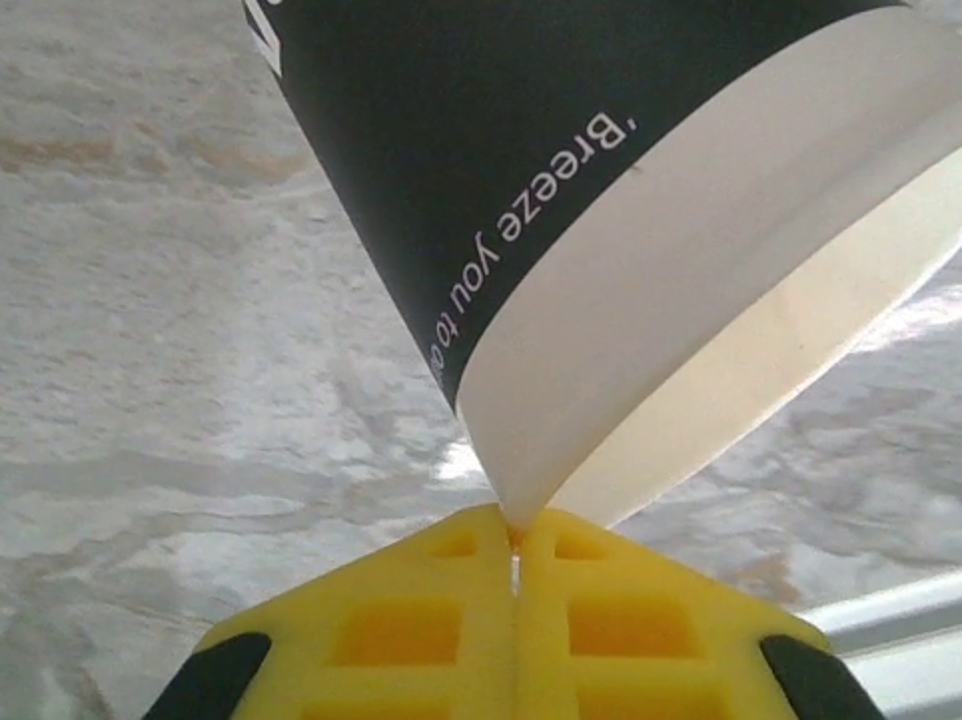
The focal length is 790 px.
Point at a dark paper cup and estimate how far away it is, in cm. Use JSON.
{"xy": [641, 154], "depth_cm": 7.5}
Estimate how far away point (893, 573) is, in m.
0.22
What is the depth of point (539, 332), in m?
0.08
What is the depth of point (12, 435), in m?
0.24
